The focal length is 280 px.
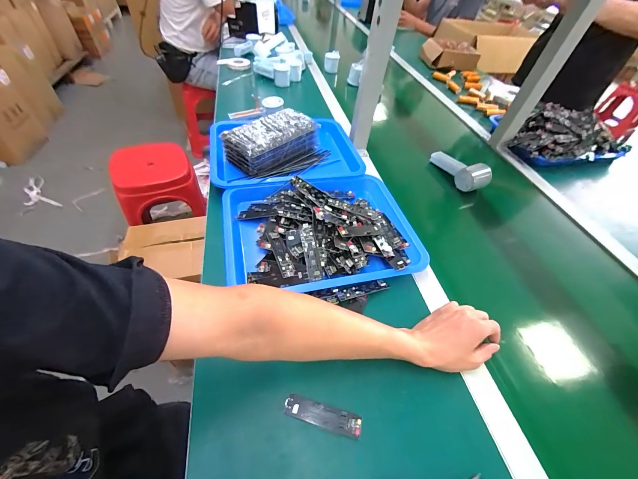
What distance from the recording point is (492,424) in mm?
342

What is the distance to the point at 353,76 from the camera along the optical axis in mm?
1058

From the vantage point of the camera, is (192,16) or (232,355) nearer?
(232,355)

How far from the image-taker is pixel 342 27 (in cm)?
214.9

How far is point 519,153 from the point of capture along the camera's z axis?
2.534 ft

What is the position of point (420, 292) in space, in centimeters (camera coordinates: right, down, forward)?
(16.1, 8.4, 43.8)

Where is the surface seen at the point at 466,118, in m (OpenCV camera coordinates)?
(0.534, -0.439, 1.000)

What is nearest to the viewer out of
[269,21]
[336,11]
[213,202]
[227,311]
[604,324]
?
[227,311]

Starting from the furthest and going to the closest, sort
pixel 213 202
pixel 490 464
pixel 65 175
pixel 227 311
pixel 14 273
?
pixel 65 175 → pixel 213 202 → pixel 490 464 → pixel 227 311 → pixel 14 273

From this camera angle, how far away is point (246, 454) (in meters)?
0.301

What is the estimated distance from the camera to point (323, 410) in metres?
0.332

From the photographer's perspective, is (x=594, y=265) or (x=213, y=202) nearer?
(x=213, y=202)

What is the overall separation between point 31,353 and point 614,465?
28.57 inches

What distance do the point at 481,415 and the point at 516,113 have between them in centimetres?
76.6

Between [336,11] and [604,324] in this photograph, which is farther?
[336,11]

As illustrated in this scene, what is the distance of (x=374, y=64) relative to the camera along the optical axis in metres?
0.590

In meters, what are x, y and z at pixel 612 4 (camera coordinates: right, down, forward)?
(0.858, -0.686, 0.806)

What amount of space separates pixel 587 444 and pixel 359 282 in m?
0.468

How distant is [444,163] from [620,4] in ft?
2.441

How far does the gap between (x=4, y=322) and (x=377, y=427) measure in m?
0.349

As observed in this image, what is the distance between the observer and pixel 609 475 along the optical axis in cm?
41.4

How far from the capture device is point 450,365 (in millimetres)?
356

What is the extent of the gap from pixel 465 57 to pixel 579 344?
124.0cm
